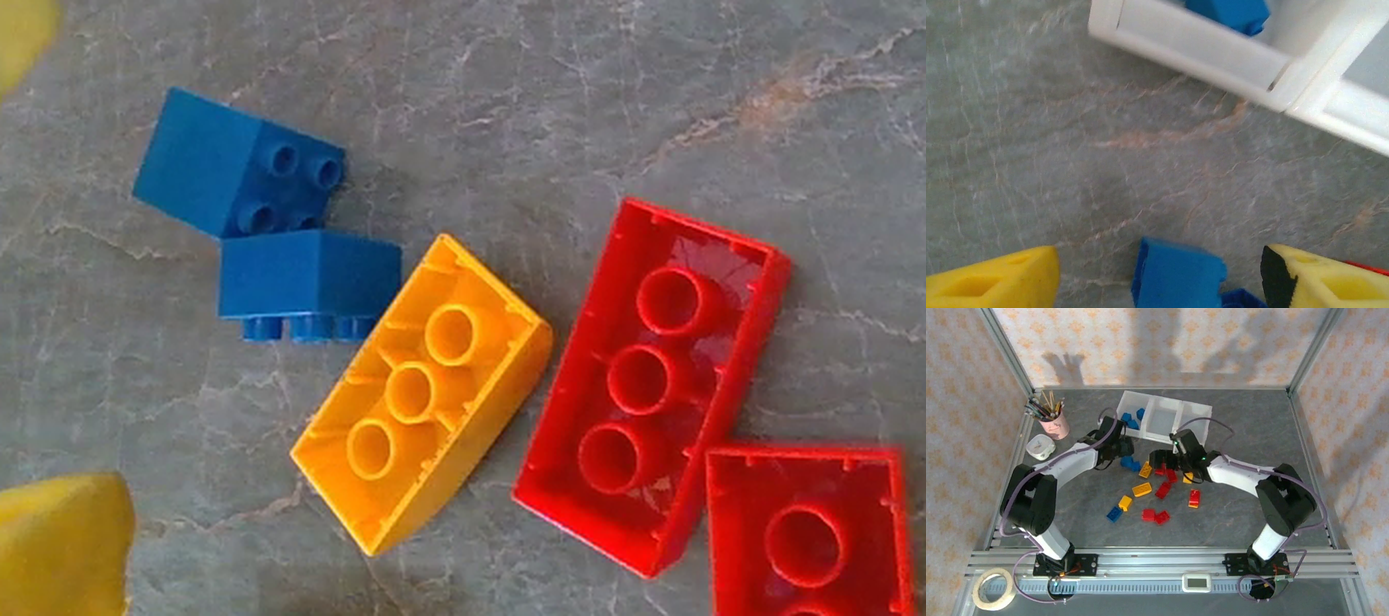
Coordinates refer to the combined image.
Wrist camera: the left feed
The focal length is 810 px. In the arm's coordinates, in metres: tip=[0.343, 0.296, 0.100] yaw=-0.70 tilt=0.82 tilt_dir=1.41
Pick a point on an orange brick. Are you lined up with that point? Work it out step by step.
Orange brick: at (424, 393)
Where the gripper would land, going straight down: (694, 472)
Error right in the image ≈ -0.063 m
Error up in the image ≈ 0.014 m
Image right, in the arm's axes = (cos(yaw), sin(yaw)) = (cos(-0.70), sin(-0.70)) = (0.765, -0.644)
Image up, in the arm's axes = (-sin(yaw), cos(yaw)) = (0.644, 0.765)
Move = error right × image right + error up × image up = -0.063 × (0.765, -0.644) + 0.014 × (0.644, 0.765) = (-0.039, 0.051) m
Target = tip + move = (0.343, 0.296) + (-0.039, 0.051) = (0.304, 0.347) m
Distance to move = √((-0.039)² + 0.051²) = 0.064 m
Lined up (within 0.02 m)? 0.064 ≥ 0.02, so no
